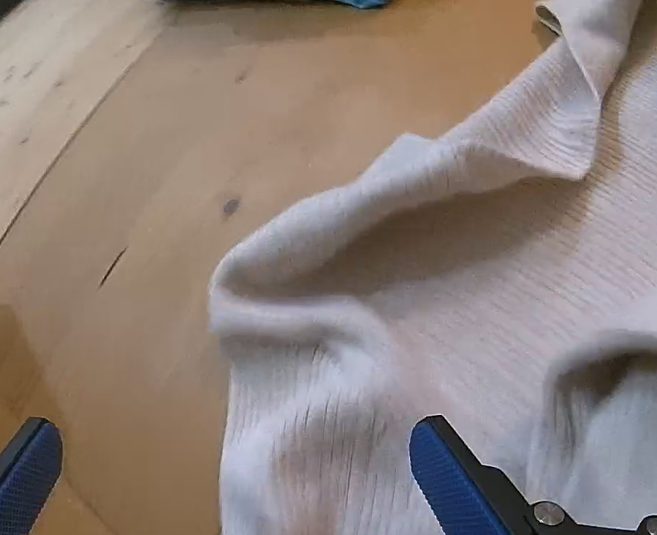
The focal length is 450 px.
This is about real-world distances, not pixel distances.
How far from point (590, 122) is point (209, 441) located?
8.89 inches

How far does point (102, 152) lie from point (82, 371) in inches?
6.80

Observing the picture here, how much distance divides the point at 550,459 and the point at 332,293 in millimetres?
108

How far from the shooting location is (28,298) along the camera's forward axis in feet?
0.828

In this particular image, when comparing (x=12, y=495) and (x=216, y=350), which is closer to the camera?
(x=12, y=495)

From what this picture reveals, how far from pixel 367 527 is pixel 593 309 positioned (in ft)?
0.376

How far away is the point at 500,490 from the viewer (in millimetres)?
77

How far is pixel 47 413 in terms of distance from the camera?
0.672ft

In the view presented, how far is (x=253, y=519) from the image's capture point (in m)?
0.140

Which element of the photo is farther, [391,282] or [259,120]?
[259,120]

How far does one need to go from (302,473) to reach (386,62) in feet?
0.744

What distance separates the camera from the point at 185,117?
0.932 feet

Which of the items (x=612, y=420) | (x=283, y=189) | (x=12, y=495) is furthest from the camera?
(x=283, y=189)

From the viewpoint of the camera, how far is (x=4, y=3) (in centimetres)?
80.5

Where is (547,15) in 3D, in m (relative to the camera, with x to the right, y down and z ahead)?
(0.147, -0.157, 0.228)

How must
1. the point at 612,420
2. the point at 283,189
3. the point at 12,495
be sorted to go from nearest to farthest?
the point at 12,495, the point at 612,420, the point at 283,189

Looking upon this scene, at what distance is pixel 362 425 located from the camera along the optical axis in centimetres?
15.0

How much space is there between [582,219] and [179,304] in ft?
0.630

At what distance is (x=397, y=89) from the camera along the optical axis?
0.786 feet

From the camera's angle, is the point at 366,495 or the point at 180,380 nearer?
the point at 366,495

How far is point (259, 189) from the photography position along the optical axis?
23.3cm

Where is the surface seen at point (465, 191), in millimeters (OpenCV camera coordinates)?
(56, -31, 176)

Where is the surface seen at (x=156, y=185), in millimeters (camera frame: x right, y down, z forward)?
(-105, -52, 261)
